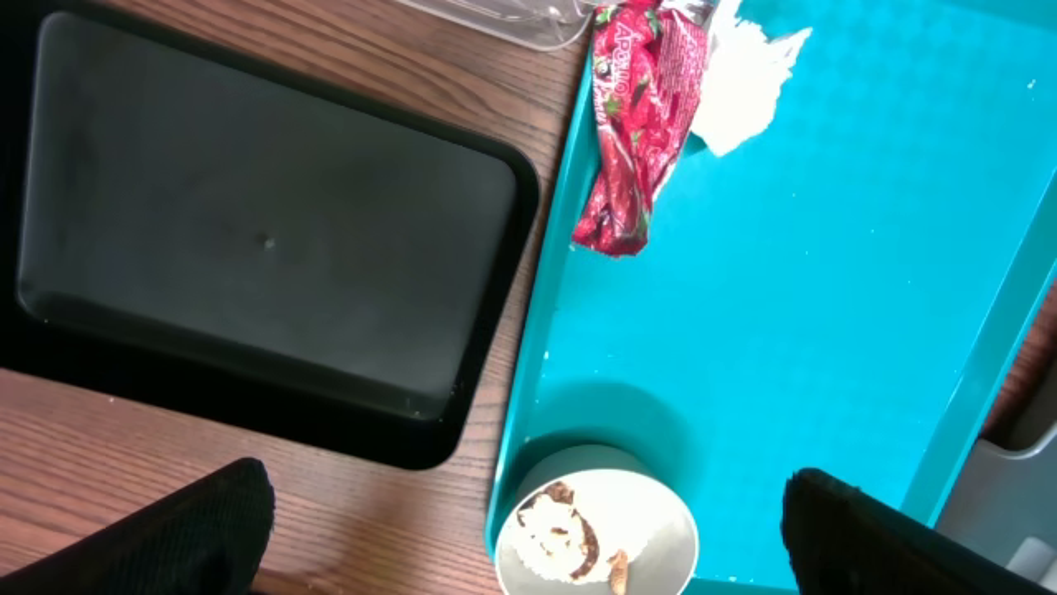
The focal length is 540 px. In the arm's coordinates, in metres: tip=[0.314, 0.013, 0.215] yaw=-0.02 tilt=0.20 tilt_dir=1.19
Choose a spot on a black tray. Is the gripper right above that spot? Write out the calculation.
Black tray: at (266, 230)
Where the gripper would land: (500, 257)
Error right in the image ≈ -0.129 m
Error up in the image ≈ 0.014 m
Image right, in the arm's axes = (cos(yaw), sin(yaw)) = (cos(-0.02), sin(-0.02)) = (1.000, -0.020)
Image up, in the arm's axes = (-sin(yaw), cos(yaw)) = (0.020, 1.000)
Move = error right × image right + error up × image up = -0.129 × (1.000, -0.020) + 0.014 × (0.020, 1.000) = (-0.129, 0.017) m
Goal = tip + move = (0.314, 0.013) + (-0.129, 0.017) = (0.185, 0.030) m
Length of the move = √((-0.129)² + 0.017²) = 0.130 m
Lined up (within 0.02 m)? 0.130 ≥ 0.02, so no
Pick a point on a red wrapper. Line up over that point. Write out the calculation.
Red wrapper: at (651, 42)
Where the gripper would land: (500, 257)
Error right in the image ≈ 0.072 m
Error up in the image ≈ 0.109 m
Image right, in the arm's axes = (cos(yaw), sin(yaw)) = (cos(-0.02), sin(-0.02)) = (1.000, -0.020)
Image up, in the arm's axes = (-sin(yaw), cos(yaw)) = (0.020, 1.000)
Move = error right × image right + error up × image up = 0.072 × (1.000, -0.020) + 0.109 × (0.020, 1.000) = (0.074, 0.108) m
Goal = tip + move = (0.314, 0.013) + (0.074, 0.108) = (0.388, 0.121) m
Length of the move = √(0.074² + 0.108²) = 0.131 m
Lined up before moving (within 0.02 m)? 0.131 ≥ 0.02, so no
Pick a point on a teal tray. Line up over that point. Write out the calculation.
Teal tray: at (795, 341)
Where the gripper would land: (500, 257)
Error right in the image ≈ 0.184 m
Error up in the image ≈ -0.054 m
Image right, in the arm's axes = (cos(yaw), sin(yaw)) = (cos(-0.02), sin(-0.02)) = (1.000, -0.020)
Image up, in the arm's axes = (-sin(yaw), cos(yaw)) = (0.020, 1.000)
Move = error right × image right + error up × image up = 0.184 × (1.000, -0.020) + (-0.054) × (0.020, 1.000) = (0.183, -0.058) m
Goal = tip + move = (0.314, 0.013) + (0.183, -0.058) = (0.497, -0.045) m
Length of the move = √(0.183² + (-0.058)²) = 0.192 m
Lined up before moving (within 0.02 m)? 0.192 ≥ 0.02, so no
